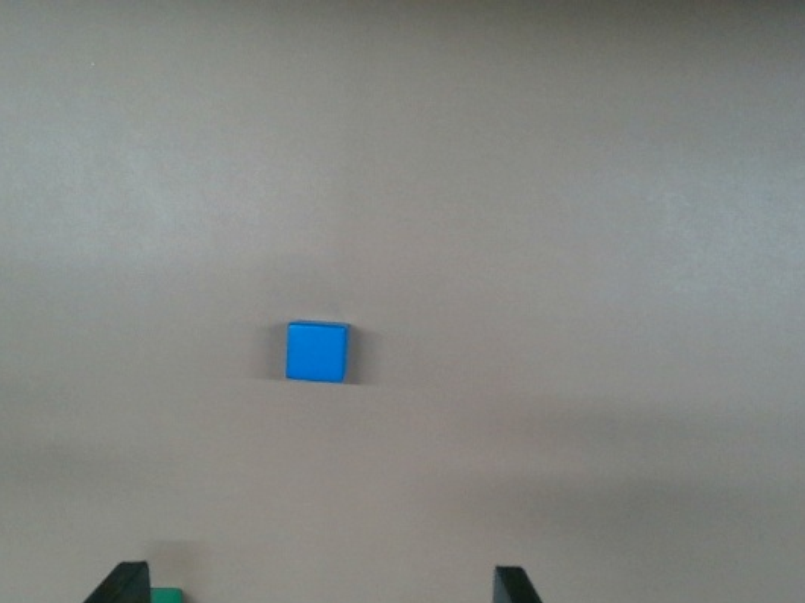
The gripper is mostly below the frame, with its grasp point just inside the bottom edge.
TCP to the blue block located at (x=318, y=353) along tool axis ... 36.0 cm
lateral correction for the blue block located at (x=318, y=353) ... Left
